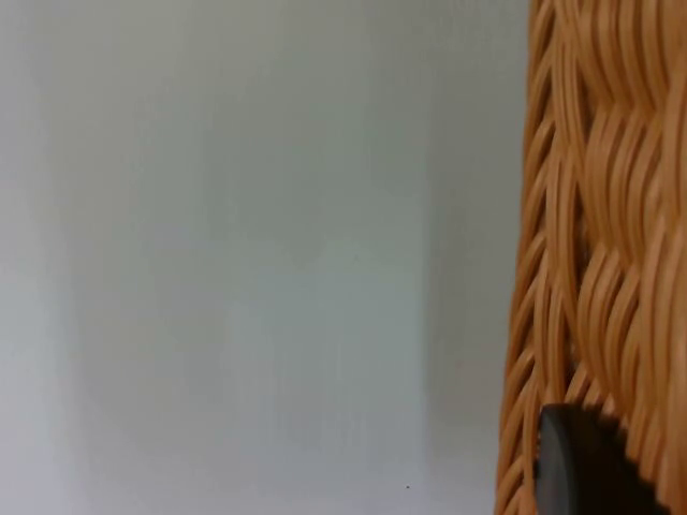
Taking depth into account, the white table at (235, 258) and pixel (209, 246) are 1.0 cm apart.
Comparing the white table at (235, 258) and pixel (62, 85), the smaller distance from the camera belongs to pixel (62, 85).
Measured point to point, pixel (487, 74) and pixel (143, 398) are 17.9 cm apart.
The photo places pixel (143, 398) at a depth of 22.6 cm.
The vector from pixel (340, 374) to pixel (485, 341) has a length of 7.2 cm.
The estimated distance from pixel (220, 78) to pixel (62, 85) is 4.8 cm.
